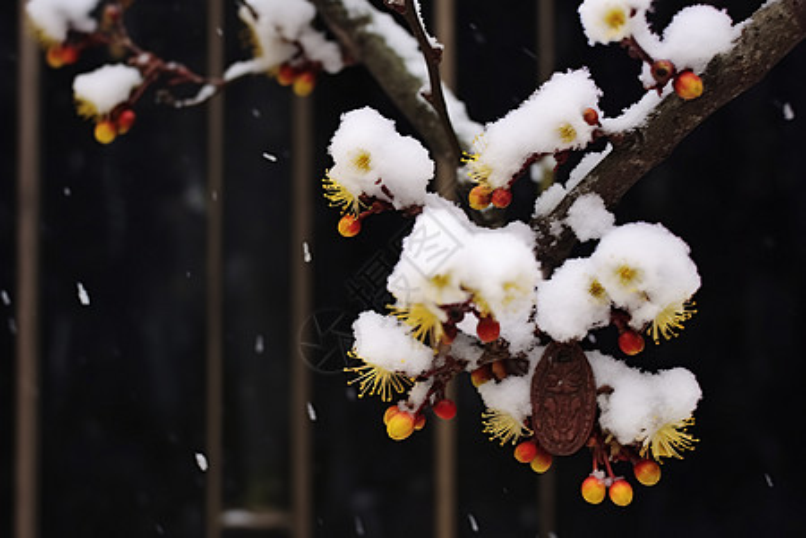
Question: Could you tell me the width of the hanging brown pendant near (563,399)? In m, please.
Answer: About 0.018 meters across.

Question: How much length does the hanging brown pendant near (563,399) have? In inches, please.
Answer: It's about 1.2 inches long.

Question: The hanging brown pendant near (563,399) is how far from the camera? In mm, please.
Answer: Looks like 451 millimeters.

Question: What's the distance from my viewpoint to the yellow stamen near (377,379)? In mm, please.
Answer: Estimated at 443 millimeters.

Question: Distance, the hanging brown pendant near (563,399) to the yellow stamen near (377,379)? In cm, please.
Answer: Around 5.5 centimeters, point to point.

